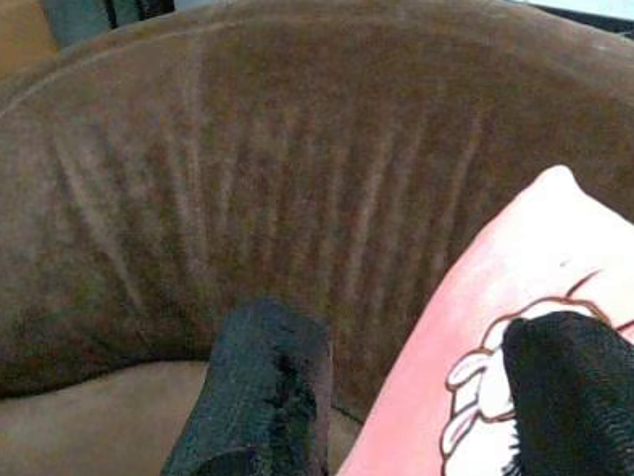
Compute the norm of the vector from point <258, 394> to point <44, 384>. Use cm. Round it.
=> 69 cm
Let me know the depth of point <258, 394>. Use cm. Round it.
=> 7 cm
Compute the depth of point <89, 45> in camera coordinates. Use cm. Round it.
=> 67 cm
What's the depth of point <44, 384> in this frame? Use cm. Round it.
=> 69 cm
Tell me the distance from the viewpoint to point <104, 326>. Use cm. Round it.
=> 69 cm
